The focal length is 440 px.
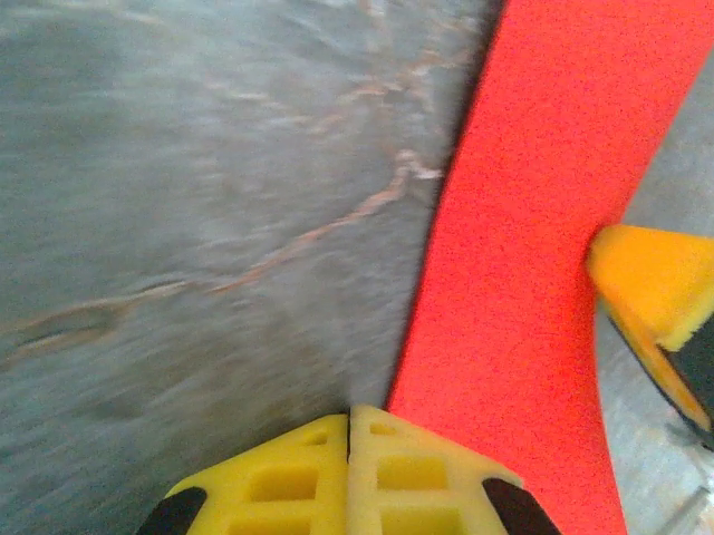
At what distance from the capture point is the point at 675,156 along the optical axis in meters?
0.167

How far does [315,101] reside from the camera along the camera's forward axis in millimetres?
67

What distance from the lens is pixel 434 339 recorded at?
0.103m

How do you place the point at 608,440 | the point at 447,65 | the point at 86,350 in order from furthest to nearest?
1. the point at 608,440
2. the point at 447,65
3. the point at 86,350

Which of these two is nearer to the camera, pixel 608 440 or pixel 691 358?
pixel 691 358

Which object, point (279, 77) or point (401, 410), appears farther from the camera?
point (401, 410)

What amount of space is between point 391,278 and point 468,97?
4.0 centimetres

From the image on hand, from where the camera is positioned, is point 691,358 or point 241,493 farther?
point 691,358

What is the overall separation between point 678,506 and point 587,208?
19.05 inches

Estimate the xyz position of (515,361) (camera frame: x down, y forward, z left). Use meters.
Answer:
(0.028, 0.130, -0.049)

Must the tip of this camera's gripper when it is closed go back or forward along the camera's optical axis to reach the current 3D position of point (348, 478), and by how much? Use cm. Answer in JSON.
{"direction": "back", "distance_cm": 3.0}

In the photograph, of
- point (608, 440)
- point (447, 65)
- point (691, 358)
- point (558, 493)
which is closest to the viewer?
point (447, 65)

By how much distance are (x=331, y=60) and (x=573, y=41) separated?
0.071 m

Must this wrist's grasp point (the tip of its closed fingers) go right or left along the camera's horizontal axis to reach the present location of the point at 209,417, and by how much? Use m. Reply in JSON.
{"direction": "left", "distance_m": 0.025}

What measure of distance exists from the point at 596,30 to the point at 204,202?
4.21 inches

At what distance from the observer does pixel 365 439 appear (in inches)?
2.94

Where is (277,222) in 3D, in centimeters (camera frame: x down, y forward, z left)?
(-0.7, 6.9, 1.2)

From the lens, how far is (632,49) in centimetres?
12.2

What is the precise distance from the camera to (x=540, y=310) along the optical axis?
0.132m

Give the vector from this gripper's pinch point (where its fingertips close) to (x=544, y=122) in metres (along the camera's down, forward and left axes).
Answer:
(-0.070, 0.012, -0.046)

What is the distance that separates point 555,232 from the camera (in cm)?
12.5

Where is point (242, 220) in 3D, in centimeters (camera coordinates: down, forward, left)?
(-0.7, 6.6, 1.6)

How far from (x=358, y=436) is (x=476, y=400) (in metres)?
0.058

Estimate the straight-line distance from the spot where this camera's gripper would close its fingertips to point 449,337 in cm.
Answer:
3.1

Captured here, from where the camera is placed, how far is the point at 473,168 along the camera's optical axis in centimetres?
9.4

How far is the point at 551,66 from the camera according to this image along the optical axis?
0.332ft
